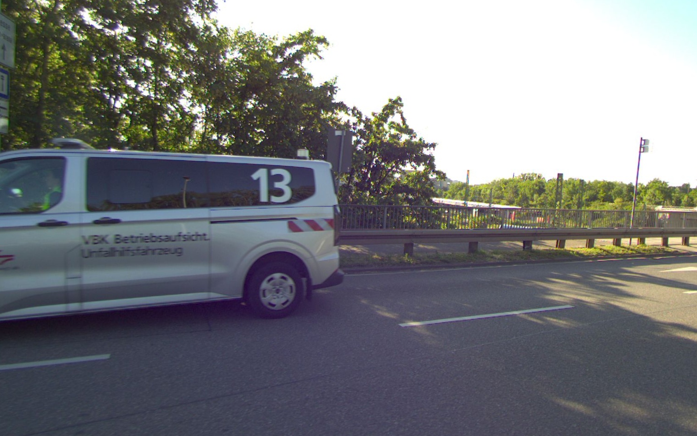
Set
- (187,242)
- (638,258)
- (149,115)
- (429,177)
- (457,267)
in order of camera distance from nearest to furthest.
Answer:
1. (187,242)
2. (457,267)
3. (638,258)
4. (149,115)
5. (429,177)

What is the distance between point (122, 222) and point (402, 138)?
11.6 metres

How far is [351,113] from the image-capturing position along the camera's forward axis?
16.3m

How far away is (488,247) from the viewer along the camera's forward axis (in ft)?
38.4

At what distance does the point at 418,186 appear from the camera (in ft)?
54.8

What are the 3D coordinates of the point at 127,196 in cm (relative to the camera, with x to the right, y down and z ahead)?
(-243, -23, 512)

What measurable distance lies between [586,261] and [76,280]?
1085 centimetres

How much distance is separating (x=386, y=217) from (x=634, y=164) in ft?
39.0

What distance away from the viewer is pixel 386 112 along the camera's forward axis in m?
18.0

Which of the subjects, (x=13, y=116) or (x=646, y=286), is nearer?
(x=646, y=286)

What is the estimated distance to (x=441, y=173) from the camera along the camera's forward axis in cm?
1936

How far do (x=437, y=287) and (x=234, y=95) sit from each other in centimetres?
814

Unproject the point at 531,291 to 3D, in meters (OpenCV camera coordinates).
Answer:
(3.03, 1.17, 7.39)

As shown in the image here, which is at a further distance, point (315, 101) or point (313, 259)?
point (315, 101)

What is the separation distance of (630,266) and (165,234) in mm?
10394

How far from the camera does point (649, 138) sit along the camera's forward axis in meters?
13.9

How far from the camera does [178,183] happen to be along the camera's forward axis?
5239 mm

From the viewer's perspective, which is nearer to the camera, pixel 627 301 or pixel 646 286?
pixel 627 301

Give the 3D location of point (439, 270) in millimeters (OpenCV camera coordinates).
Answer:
(1904, 1044, 9422)

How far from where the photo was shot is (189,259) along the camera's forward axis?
524cm

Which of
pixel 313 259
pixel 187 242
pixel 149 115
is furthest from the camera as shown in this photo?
pixel 149 115

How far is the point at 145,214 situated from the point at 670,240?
17.7m

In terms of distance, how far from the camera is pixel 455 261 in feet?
34.3
